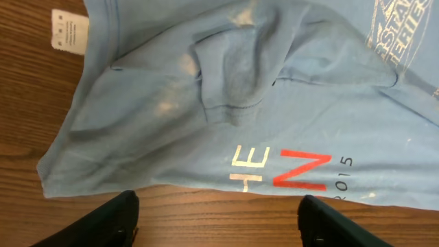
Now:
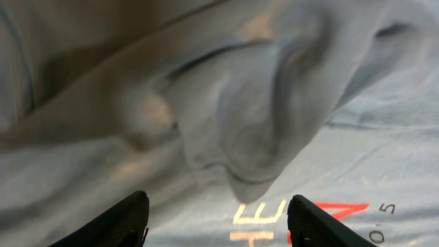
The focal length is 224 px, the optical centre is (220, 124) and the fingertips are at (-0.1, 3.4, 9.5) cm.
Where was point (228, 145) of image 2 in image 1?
[228, 86]
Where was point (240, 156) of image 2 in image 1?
[235, 91]
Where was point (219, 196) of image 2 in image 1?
[222, 137]
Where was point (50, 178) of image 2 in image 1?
[117, 108]
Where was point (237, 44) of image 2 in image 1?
[234, 26]
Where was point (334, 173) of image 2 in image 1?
[301, 126]
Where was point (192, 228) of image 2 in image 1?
[202, 166]
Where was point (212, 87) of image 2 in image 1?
[220, 50]
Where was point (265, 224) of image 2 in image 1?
[256, 168]
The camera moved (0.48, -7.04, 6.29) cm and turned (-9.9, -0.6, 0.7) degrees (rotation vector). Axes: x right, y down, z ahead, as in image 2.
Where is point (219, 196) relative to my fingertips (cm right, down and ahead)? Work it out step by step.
Same point in image 1: (222, 137)
Lens distortion: small
With the camera's turn undone = (222, 137) rotated by (9.9, 0.6, -0.7) degrees = (224, 98)
Parallax in y = 98 - 196 = -98 px
Pixels from centre = 98 - 124 = -26 px
Depth = (focal length * move down - pixels from centre * move ahead) / parallax = (224 * (-7.04) - (-26) * 6.29) / (-98) = (-1576.96 - (-163.54)) / (-98) = -1413.42 / (-98) = 14.4 cm
Right of the camera = (x - centre x) * depth / focal length = (219 - 220) * 14.4 / 224 = -0.1 cm
Down from the camera = (y - centre y) * depth / focal length = (196 - 124) * 14.4 / 224 = 4.6 cm
Offset = (right, down, depth) - fingertips = (-0.1, 4.6, 14.4) - (-0.1, 3.4, 9.5) = (0.0, 1.2, 4.9) cm
Between the fingers? no
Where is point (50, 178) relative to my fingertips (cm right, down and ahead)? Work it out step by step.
Same point in image 1: (117, 108)
Lens distortion: small
With the camera's turn undone = (117, 108) rotated by (9.9, 0.6, -0.7) degrees = (117, 70)
Parallax in y = 70 - 178 = -108 px
Pixels from centre = 70 - 124 = -54 px
Depth = (focal length * move down - pixels from centre * move ahead) / parallax = (224 * (-7.04) - (-54) * 6.29) / (-108) = (-1576.96 - (-339.66)) / (-108) = -1237.3 / (-108) = 11.5 cm
Right of the camera ~ -8.9 cm
Down from the camera ~ 2.8 cm
Offset = (right, down, depth) - fingertips = (-8.9, 2.8, 11.5) - (-0.1, 3.4, 9.5) = (-8.8, -0.6, 2.0) cm
Between the fingers? no
